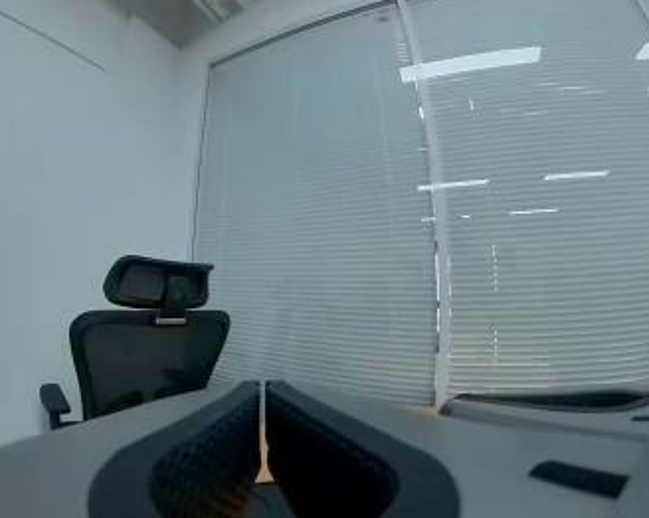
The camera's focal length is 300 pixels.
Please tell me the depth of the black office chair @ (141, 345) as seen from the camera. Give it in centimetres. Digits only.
73.0
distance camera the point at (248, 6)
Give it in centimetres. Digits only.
144.1
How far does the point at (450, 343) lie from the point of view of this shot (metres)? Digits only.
0.952
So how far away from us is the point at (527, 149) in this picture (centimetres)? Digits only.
93.0
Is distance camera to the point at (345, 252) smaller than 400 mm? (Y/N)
N
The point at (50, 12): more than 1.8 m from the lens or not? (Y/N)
N
